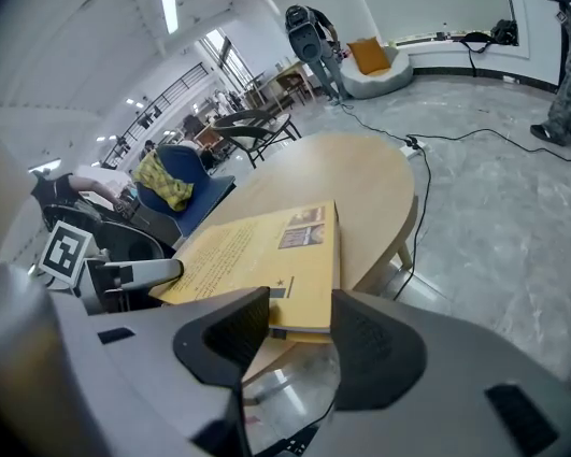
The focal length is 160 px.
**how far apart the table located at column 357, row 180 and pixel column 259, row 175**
~0.307 m

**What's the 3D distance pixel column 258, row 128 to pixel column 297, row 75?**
~2.279 m

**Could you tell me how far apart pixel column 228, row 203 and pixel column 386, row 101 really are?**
~1.625 m

